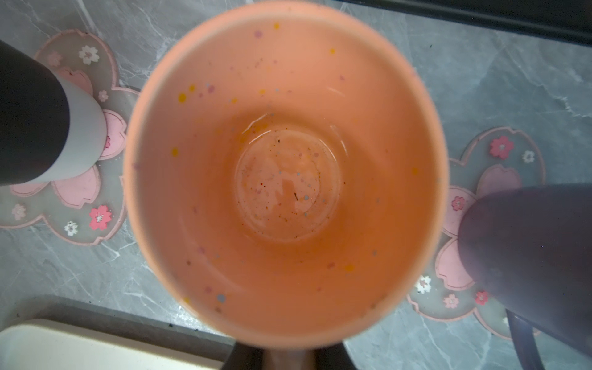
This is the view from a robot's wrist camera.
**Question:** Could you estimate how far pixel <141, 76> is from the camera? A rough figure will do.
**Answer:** 6 inches

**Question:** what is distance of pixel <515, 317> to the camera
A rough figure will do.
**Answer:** 5 inches

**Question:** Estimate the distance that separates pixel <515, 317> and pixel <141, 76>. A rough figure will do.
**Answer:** 12 inches

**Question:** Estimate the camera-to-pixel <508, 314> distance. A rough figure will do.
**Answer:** 6 inches

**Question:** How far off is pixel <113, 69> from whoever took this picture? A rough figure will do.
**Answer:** 6 inches

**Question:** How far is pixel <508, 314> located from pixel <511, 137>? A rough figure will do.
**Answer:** 5 inches

